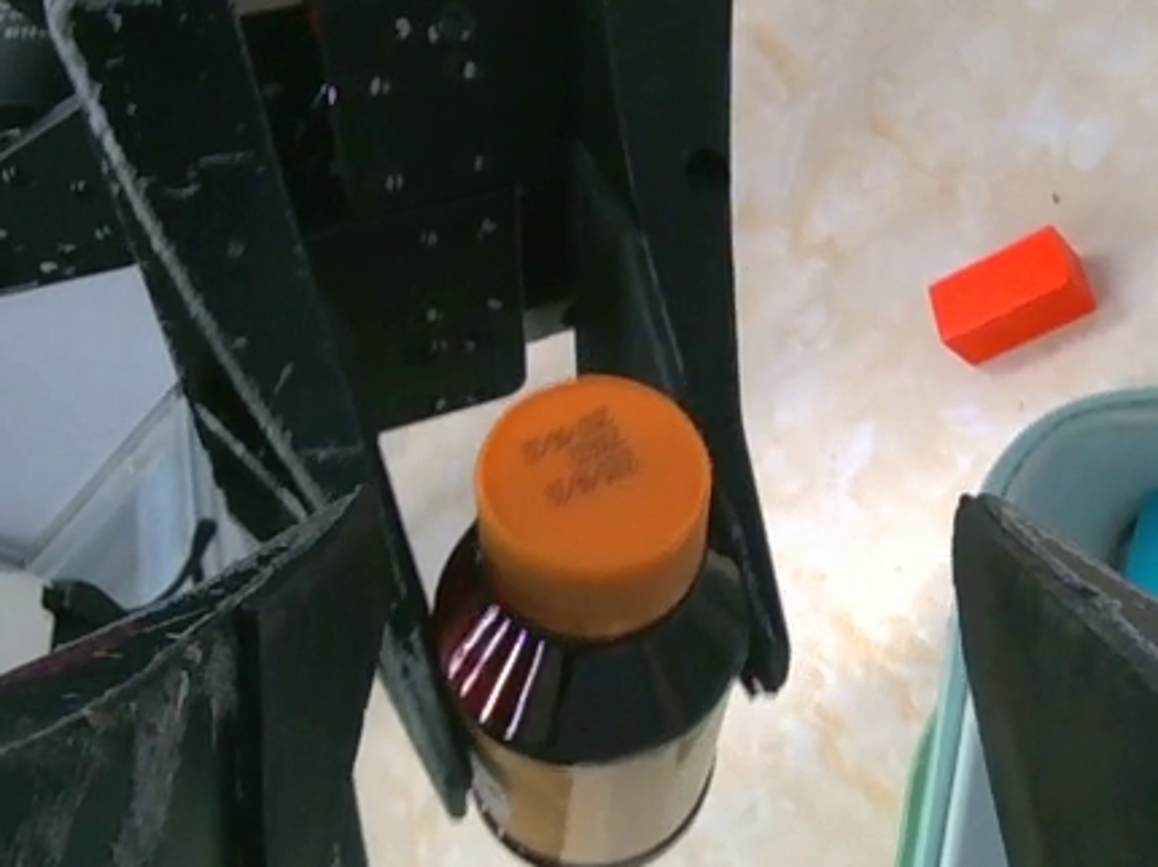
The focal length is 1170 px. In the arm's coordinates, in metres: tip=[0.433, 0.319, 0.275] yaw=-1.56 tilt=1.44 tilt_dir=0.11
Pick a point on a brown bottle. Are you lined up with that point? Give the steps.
Brown bottle: at (593, 607)
Where the gripper would land if lowered straight down: (669, 520)
Error right in the image ≈ -0.003 m
Error up in the image ≈ -0.014 m
Image right, in the arm's axes = (cos(yaw), sin(yaw)) = (cos(-1.56), sin(-1.56)) = (0.011, -1.000)
Image up, in the arm's axes = (-sin(yaw), cos(yaw)) = (1.000, 0.011)
Move = error right × image right + error up × image up = -0.003 × (0.011, -1.000) + (-0.014) × (1.000, 0.011) = (-0.014, 0.003) m
New position = tip + move = (0.433, 0.319) + (-0.014, 0.003) = (0.419, 0.322) m
Distance to move = √((-0.014)² + 0.003²) = 0.014 m
Lined up (within 0.02 m)? 0.014 < 0.02, so yes
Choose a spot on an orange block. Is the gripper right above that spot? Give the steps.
Orange block: at (1013, 297)
Where the gripper would land if lowered straight down: (669, 520)
Error right in the image ≈ -0.025 m, after correcting for the viewing angle (in raw pixels, the point is right of the landing spot)
Error up in the image ≈ 0.167 m
Image right, in the arm's axes = (cos(yaw), sin(yaw)) = (cos(-1.56), sin(-1.56)) = (0.011, -1.000)
Image up, in the arm's axes = (-sin(yaw), cos(yaw)) = (1.000, 0.011)
Move = error right × image right + error up × image up = -0.025 × (0.011, -1.000) + 0.167 × (1.000, 0.011) = (0.167, 0.027) m
New position = tip + move = (0.433, 0.319) + (0.167, 0.027) = (0.600, 0.346) m
Distance to move = √(0.167² + 0.027²) = 0.169 m
Lined up (within 0.02 m)? 0.169 ≥ 0.02, so no
